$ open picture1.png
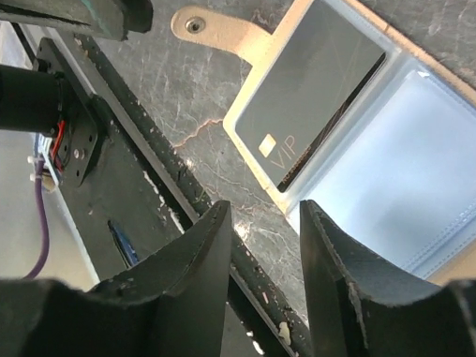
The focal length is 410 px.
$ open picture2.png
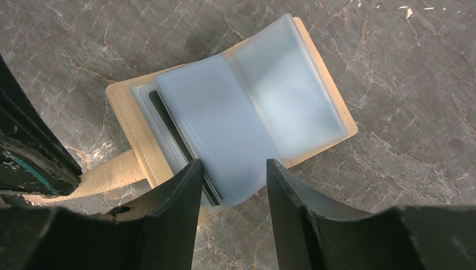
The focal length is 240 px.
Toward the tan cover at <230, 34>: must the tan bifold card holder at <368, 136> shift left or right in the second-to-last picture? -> left
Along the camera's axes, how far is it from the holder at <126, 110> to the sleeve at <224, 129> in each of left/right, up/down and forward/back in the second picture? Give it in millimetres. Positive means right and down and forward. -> +63, +12, +5
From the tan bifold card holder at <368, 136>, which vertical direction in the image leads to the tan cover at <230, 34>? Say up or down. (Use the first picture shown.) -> up
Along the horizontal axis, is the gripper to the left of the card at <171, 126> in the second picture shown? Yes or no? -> no
